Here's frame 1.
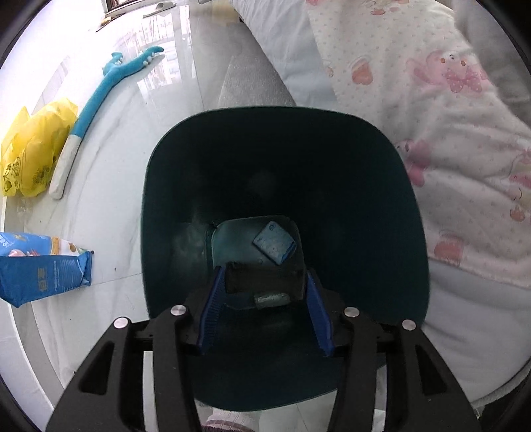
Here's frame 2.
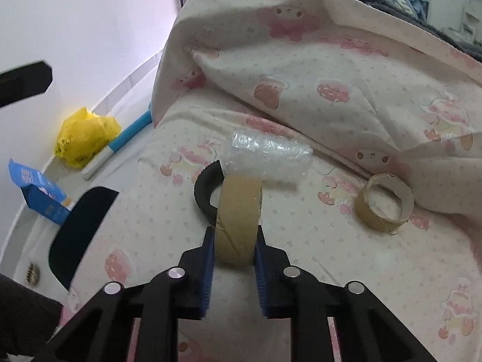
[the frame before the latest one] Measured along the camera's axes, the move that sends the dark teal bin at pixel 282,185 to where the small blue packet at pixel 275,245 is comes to 0.005 m left, 0.096 m down and 0.095 m forward.
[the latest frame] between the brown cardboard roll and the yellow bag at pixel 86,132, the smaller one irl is the brown cardboard roll.
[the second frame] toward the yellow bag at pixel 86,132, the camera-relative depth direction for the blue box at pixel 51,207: farther
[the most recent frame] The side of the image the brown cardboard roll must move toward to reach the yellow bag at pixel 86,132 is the left.
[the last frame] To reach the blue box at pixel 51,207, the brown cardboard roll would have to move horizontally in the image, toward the left.
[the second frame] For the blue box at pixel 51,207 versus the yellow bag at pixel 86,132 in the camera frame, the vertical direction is down.
